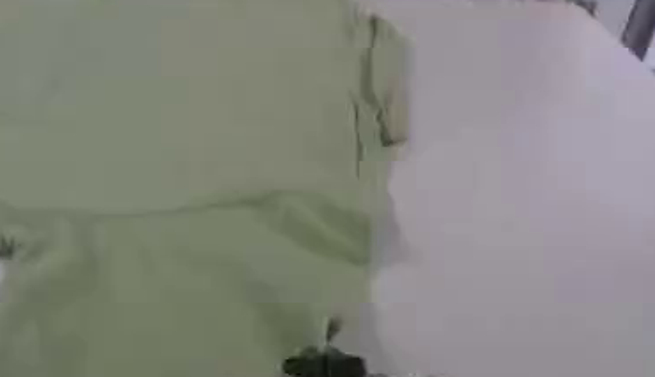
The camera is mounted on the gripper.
The camera is separated from pixel [344, 119] by 42.7 centimeters.
The range from the camera to pixel [227, 349] is 24.6 centimeters.
The image puts pixel [200, 361] at a depth of 23.9 centimeters.
Taking pixel [547, 354] as the reference, pixel [333, 170] is farther away by 10.9 centimeters.
The estimated depth of pixel [611, 75] from the camera is 53.6 centimeters.
The depth of pixel [434, 89] is 48.5 centimeters.
